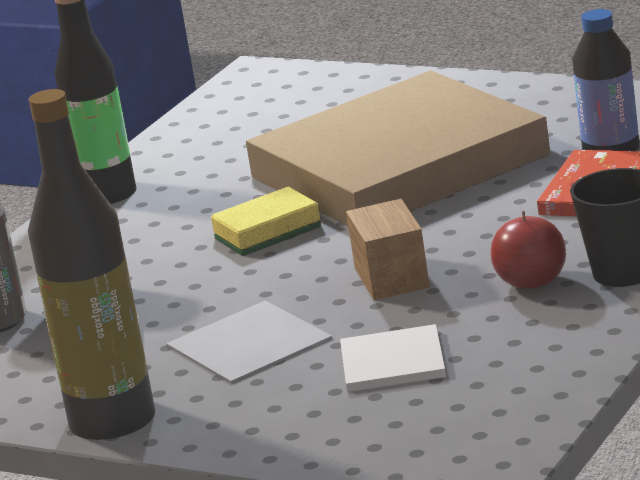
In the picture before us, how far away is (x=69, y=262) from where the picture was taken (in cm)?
218.2

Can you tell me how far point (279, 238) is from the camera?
8.403 feet

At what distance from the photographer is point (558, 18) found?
4.824 metres

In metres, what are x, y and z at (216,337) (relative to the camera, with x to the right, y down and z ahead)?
(-0.093, 0.088, 2.391)

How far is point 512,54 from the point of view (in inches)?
184.85

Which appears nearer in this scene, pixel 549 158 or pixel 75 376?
pixel 75 376

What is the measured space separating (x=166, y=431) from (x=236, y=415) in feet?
0.200

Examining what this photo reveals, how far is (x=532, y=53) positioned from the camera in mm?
4685

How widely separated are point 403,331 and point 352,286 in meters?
0.130

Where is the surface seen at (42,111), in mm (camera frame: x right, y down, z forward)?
(-225, -104, 2151)

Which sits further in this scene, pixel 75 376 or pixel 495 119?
pixel 495 119

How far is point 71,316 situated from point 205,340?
0.698ft

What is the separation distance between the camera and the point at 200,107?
2916 mm

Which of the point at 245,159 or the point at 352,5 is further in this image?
the point at 352,5

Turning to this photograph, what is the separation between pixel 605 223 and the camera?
2.337 meters

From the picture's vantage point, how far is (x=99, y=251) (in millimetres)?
2186

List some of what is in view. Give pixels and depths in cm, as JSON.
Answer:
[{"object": "bottle", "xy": [604, 87], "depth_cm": 259.6}]

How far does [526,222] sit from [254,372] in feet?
0.921
